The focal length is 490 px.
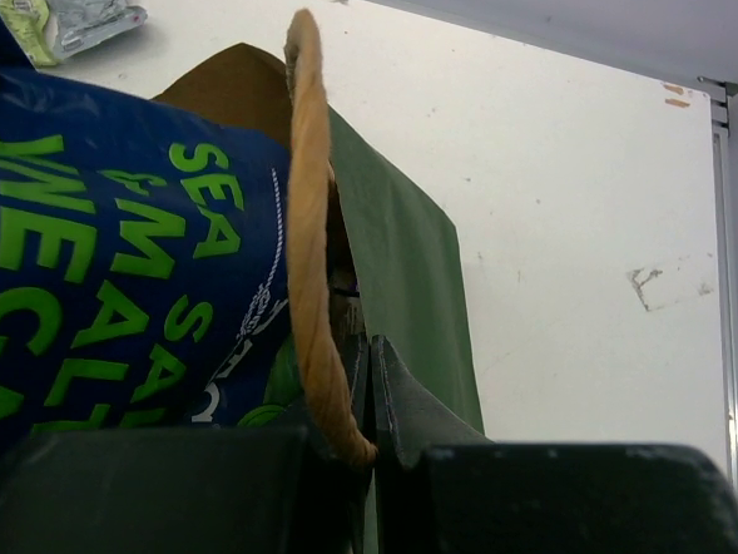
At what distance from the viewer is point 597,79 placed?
1.834 feet

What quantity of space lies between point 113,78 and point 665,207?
576mm

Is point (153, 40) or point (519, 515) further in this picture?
point (153, 40)

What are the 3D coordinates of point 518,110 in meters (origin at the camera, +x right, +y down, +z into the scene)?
(0.160, -0.178, 0.529)

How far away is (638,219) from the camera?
1.695ft

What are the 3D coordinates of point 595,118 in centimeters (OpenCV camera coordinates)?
(25.1, -17.6, 54.4)

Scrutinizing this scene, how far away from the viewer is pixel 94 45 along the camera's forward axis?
470 millimetres

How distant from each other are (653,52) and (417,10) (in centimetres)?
28.4

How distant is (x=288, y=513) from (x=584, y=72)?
0.632m

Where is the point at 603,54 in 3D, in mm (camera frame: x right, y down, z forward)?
(275, -261, 574)

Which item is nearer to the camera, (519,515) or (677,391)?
(519,515)

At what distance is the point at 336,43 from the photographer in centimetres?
51.5

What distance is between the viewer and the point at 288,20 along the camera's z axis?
20.20 inches

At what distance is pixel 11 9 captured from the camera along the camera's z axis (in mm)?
447

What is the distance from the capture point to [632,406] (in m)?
0.460

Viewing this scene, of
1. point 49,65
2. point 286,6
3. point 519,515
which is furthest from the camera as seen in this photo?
point 286,6

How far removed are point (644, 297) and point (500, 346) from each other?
168 mm

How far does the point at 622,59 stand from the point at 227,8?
1.474ft

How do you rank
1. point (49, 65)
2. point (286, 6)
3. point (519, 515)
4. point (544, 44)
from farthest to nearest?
1. point (544, 44)
2. point (286, 6)
3. point (49, 65)
4. point (519, 515)

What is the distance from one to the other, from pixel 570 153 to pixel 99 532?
1.859 ft

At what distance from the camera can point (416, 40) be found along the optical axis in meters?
0.532

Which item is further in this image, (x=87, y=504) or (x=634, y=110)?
(x=634, y=110)

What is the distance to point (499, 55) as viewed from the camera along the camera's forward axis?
545 mm
